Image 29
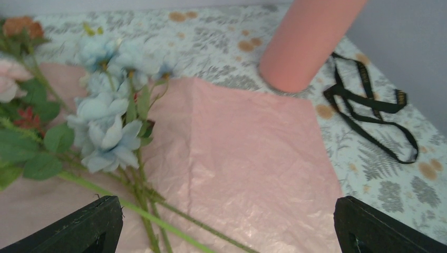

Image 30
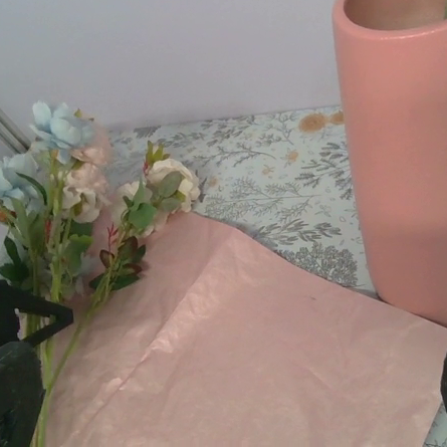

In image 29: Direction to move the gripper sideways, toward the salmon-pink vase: right.
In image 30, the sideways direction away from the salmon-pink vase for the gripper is left.
